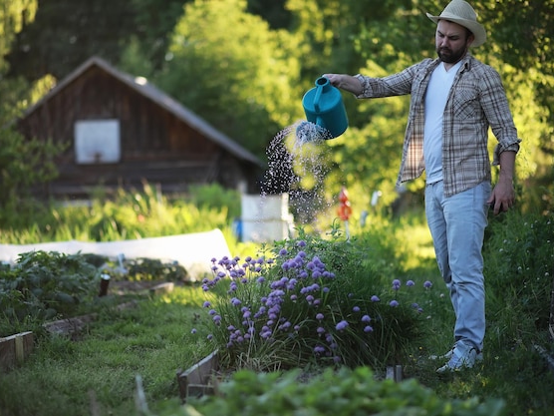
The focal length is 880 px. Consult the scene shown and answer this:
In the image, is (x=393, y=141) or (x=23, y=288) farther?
(x=393, y=141)

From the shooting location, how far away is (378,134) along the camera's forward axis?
16080 mm

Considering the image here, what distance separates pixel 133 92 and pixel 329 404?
23.9 metres

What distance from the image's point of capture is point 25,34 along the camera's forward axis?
3918cm

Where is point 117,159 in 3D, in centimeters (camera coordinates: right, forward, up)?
(-478, 2618, 146)

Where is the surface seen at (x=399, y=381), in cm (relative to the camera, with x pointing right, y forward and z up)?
(55, 395, -78)

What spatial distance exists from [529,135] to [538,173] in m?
1.61

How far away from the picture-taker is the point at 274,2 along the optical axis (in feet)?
134

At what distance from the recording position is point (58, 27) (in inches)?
1568

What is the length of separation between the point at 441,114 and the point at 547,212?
2516mm

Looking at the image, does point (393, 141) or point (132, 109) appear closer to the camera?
point (393, 141)

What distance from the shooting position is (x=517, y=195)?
24.0ft

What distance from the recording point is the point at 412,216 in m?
13.5

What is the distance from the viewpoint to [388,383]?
2.93m

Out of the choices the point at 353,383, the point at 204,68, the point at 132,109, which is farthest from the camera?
the point at 204,68

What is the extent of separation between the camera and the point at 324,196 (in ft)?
17.6

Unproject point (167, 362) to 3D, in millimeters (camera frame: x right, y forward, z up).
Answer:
(-599, 4807, -847)

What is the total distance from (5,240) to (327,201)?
238 inches

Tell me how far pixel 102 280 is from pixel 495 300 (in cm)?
316

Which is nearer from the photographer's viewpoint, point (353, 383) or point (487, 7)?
point (353, 383)

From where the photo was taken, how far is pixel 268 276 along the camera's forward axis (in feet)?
16.0

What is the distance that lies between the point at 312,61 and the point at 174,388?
26.8 meters

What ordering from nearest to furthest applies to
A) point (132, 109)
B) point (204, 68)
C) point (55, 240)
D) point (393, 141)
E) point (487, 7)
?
point (487, 7) → point (55, 240) → point (393, 141) → point (132, 109) → point (204, 68)
